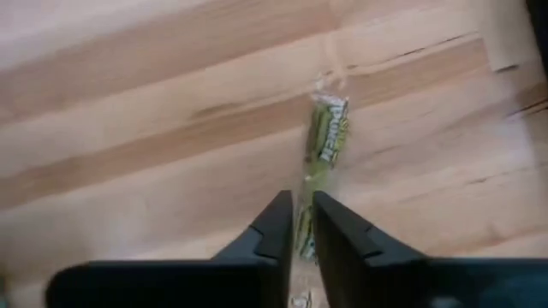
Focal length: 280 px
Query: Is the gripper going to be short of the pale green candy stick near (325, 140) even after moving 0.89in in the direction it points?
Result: yes
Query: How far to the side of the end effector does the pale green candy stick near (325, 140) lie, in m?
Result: About 0.015m right.
